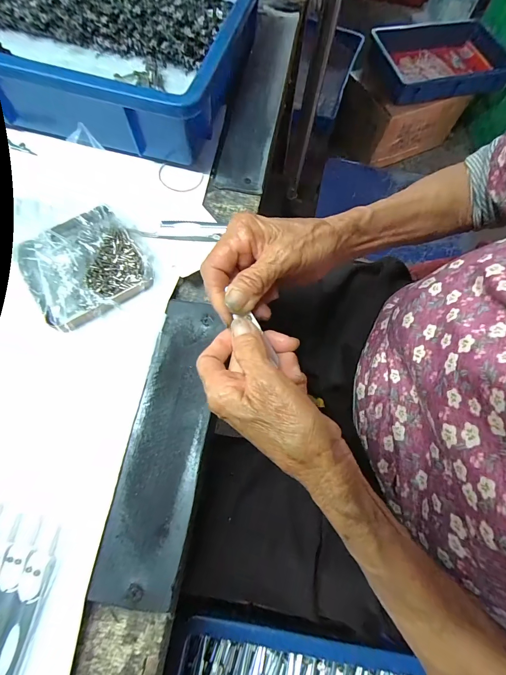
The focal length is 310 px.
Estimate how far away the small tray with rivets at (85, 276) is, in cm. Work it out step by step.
Edge pixels: (32, 296), (137, 239)
Physical size: about 10.5 cm
Apparent size = sqrt((137 - 32)^2 + (296 - 239)^2) = 119 px
Depth = focal length * physical size / apparent size = 310 * 10.5 / 119 = 27.4 cm
